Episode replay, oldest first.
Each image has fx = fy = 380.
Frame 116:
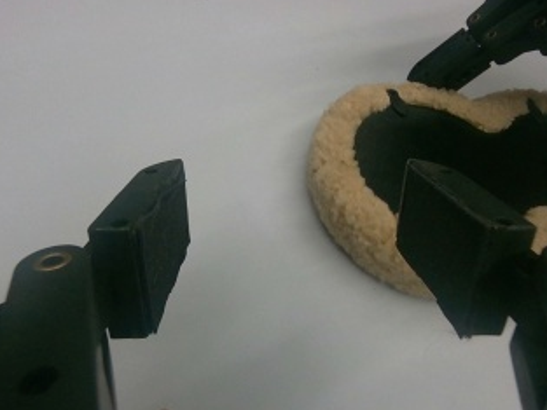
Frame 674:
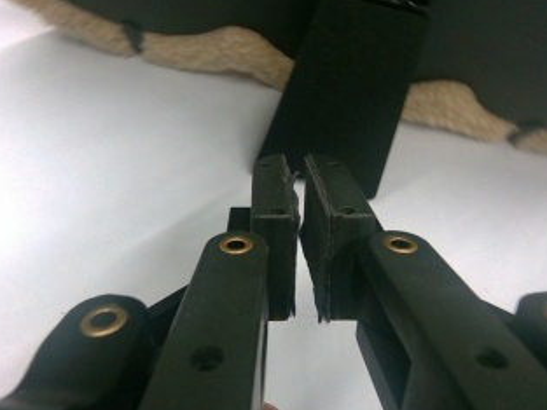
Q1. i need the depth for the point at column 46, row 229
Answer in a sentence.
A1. The depth of the point at column 46, row 229 is 14cm.

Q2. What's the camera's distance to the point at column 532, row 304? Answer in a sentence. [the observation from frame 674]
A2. The distance between the lens and the point at column 532, row 304 is 6cm.

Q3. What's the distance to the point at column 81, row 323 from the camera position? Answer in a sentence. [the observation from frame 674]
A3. Judging by eye, the point at column 81, row 323 is 6cm from the camera.

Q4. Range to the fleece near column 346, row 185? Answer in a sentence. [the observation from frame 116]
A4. The camera sees the fleece near column 346, row 185 at a depth of 18cm.

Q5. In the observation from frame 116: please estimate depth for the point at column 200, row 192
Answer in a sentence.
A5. The range from the camera to the point at column 200, row 192 is 19cm.

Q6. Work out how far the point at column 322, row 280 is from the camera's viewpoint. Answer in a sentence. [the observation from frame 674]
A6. The point at column 322, row 280 has a depth from the camera of 9cm.

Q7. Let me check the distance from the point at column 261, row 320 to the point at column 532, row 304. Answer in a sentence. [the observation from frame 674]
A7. A straight line from the point at column 261, row 320 to the point at column 532, row 304 would be 5cm long.

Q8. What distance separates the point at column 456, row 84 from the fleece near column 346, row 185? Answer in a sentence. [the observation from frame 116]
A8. The distance of the point at column 456, row 84 from the fleece near column 346, row 185 is about 12cm.

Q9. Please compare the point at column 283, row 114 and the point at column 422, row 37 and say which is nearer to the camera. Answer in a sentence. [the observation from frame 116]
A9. Of the point at column 283, row 114 and the point at column 422, row 37, the camera is closer to the point at column 283, row 114.

